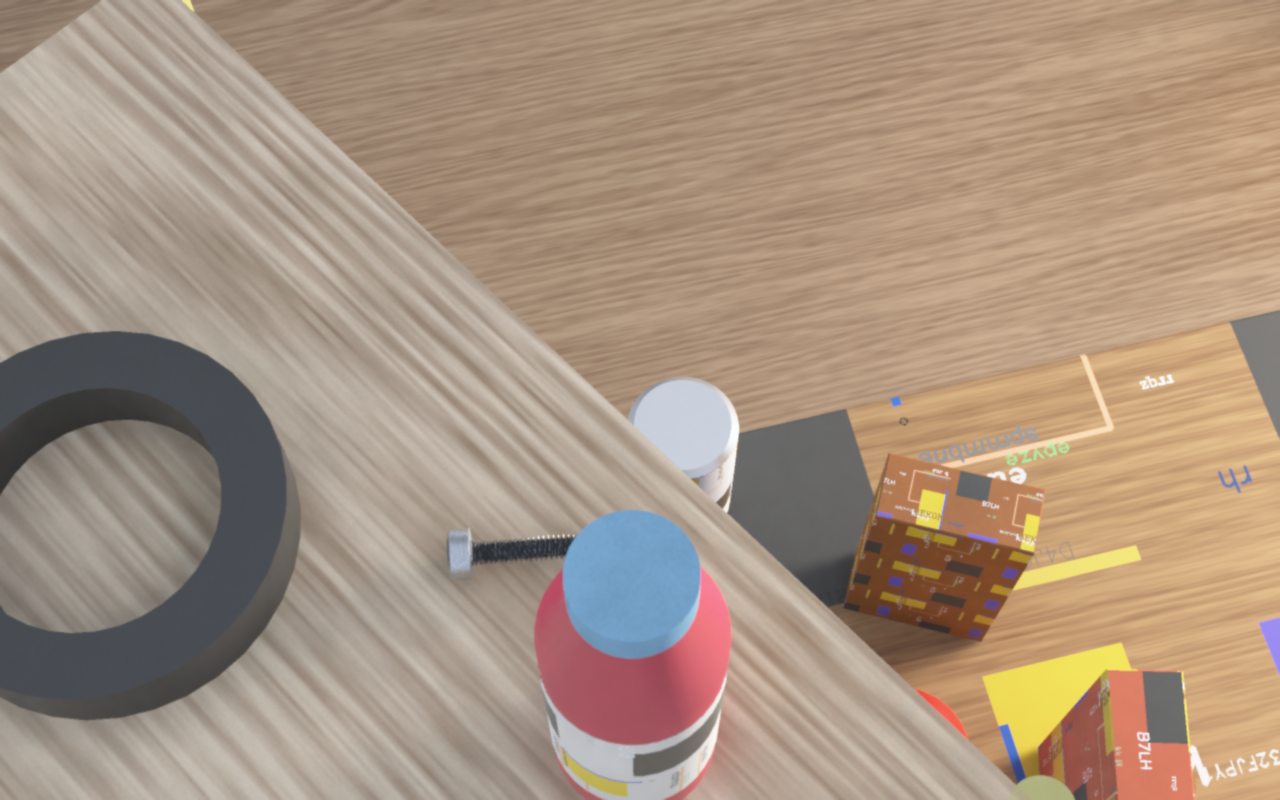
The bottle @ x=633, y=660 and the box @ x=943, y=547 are 63 cm apart.
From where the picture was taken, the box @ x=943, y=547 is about 100 cm away.
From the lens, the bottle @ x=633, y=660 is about 40 cm away.
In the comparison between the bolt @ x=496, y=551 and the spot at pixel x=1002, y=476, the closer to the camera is the bolt @ x=496, y=551.
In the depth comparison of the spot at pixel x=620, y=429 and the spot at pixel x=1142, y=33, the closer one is the spot at pixel x=620, y=429.
